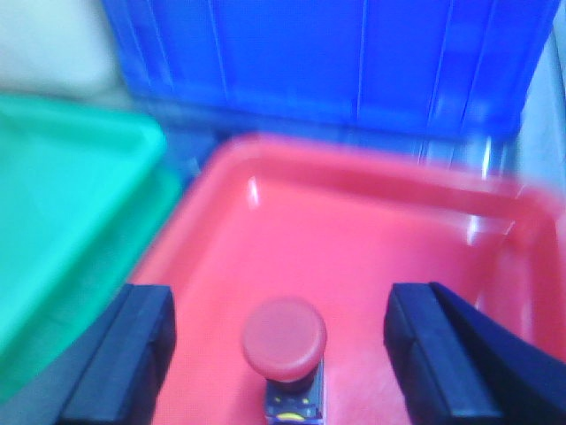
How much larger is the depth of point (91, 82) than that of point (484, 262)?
~200 mm
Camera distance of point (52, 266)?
~289 mm
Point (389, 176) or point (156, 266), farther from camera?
point (389, 176)
